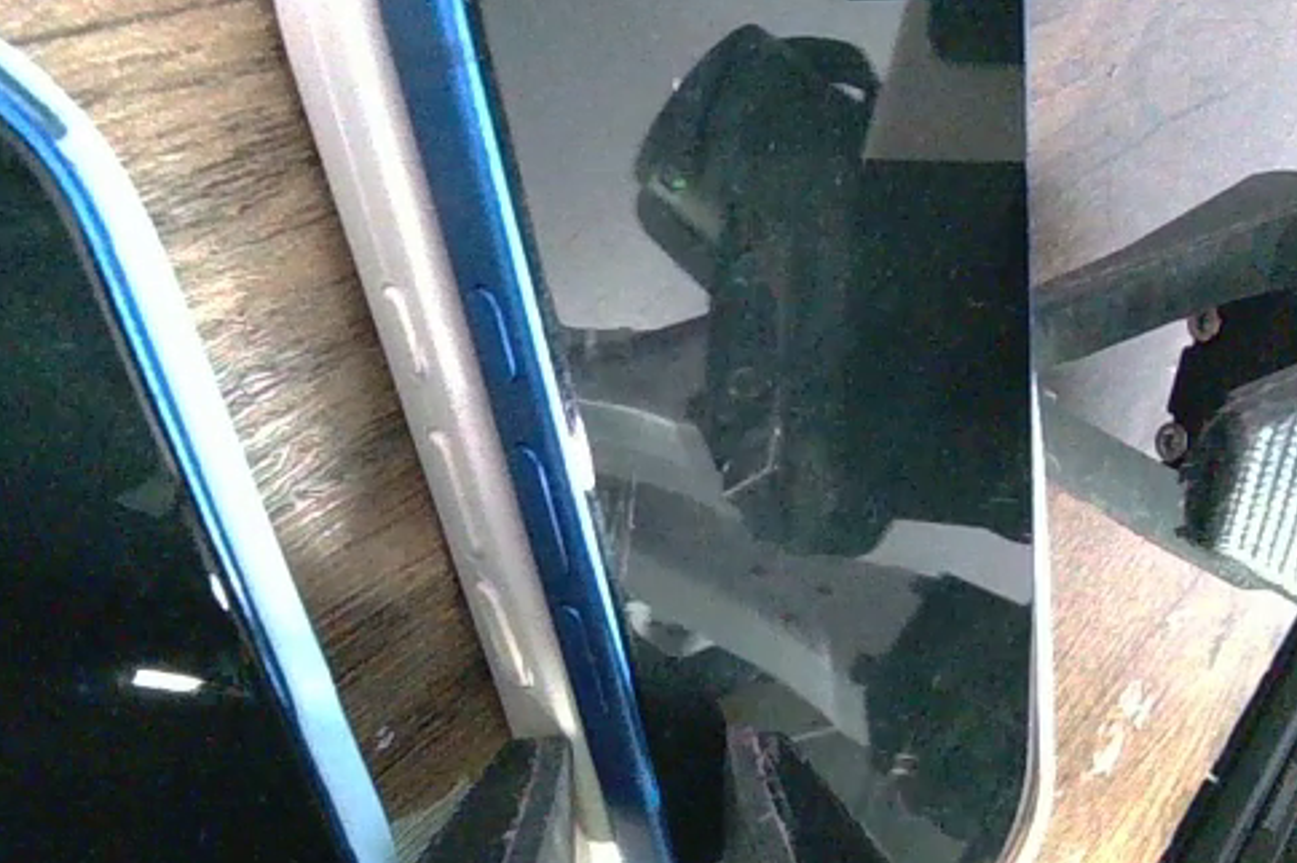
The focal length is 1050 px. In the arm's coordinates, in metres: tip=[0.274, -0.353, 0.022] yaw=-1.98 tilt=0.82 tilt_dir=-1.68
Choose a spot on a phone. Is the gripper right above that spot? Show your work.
Phone: pixel (657, 41)
Spot straight below the gripper: (647, 796)
Gap right in the picture ≈ -0.002 m
Gap up in the picture ≈ 0.065 m
Picture right, in the arm's axes = (cos(yaw), sin(yaw)) = (cos(-1.98), sin(-1.98)) = (-0.398, -0.917)
Picture up, in the arm's axes = (-sin(yaw), cos(yaw)) = (0.917, -0.398)
Move = gap right · picture right + gap up · picture up = -0.002 · (-0.398, -0.917) + 0.065 · (0.917, -0.398) = (0.060, -0.024) m
Goal = tip + move = (0.274, -0.353) + (0.060, -0.024) = (0.334, -0.377) m
Distance to move = √(0.060² + (-0.024)²) = 0.065 m
Lined up (within 0.02 m)? 0.065 ≥ 0.02, so no
